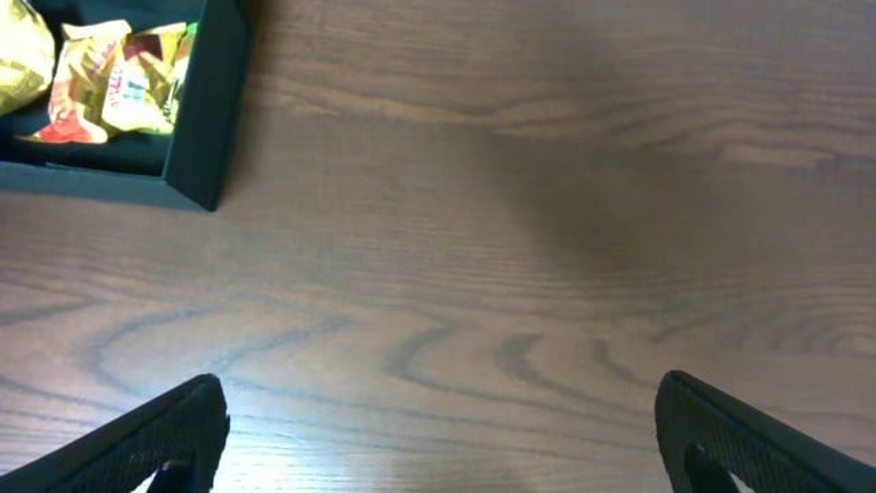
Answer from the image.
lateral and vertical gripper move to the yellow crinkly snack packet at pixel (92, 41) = Left: 10.7 in and up: 2.9 in.
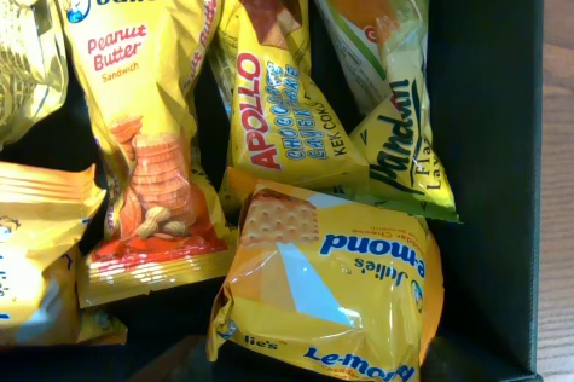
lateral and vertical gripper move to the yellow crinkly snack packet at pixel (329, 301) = Right: 0.2 in and up: 0.3 in.
